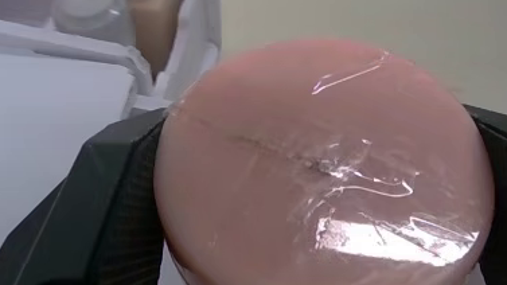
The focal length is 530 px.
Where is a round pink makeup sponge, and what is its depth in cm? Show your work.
Position in the image: (323, 176)
Endpoints: (168, 244), (485, 153)
Size in pixels = √((485 − 168)² + (244 − 153)²) = 330 px
Physical size ≈ 5.2 cm
Depth = focal length × physical size ÷ size in pixels = 530 × 5.2 ÷ 330 = 8.4 cm
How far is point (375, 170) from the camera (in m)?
0.082
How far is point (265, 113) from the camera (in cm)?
9.0
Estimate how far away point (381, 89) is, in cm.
9.3
